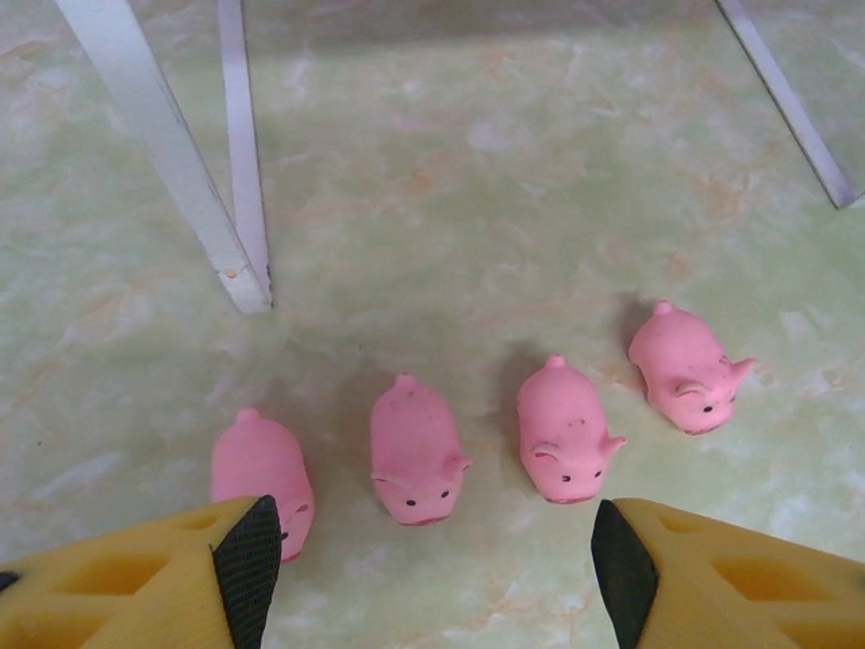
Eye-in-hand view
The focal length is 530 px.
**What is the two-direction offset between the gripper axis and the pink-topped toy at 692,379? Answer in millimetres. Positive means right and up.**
(90, -37)

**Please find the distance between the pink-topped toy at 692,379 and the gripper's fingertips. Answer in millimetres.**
132

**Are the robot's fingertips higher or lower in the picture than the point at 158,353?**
lower

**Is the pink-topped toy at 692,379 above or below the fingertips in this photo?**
above

